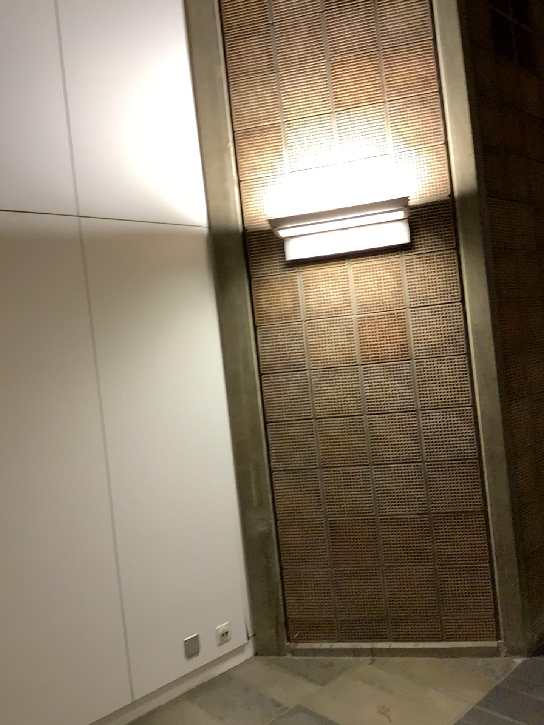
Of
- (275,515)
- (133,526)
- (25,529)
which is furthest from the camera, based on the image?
(275,515)

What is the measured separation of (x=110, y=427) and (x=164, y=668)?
1140mm

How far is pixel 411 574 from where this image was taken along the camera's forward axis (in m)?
2.99

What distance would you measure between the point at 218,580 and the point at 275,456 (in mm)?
679

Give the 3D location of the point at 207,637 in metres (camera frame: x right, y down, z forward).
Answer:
(-0.31, 1.38, 2.95)

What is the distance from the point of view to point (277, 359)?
3104 mm

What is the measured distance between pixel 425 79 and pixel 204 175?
117cm

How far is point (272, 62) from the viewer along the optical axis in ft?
10.0

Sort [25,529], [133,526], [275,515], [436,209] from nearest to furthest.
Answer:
[25,529] → [133,526] → [436,209] → [275,515]

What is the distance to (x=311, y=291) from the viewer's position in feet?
10.0

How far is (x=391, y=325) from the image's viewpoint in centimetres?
298

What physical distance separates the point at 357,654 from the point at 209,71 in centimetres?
304

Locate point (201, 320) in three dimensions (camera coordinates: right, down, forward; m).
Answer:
(-0.35, -0.17, 3.05)

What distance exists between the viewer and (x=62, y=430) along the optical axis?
2531 millimetres

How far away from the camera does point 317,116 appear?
3.02m

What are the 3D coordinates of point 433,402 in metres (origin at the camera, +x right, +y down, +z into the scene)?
(0.79, 0.23, 2.94)

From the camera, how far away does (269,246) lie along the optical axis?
10.2 feet

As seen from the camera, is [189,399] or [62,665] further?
[189,399]

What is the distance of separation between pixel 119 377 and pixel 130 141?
1.11 m

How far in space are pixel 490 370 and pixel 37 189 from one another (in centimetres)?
217

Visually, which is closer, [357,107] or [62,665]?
[62,665]

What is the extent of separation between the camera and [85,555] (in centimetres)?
256

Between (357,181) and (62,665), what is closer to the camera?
(62,665)
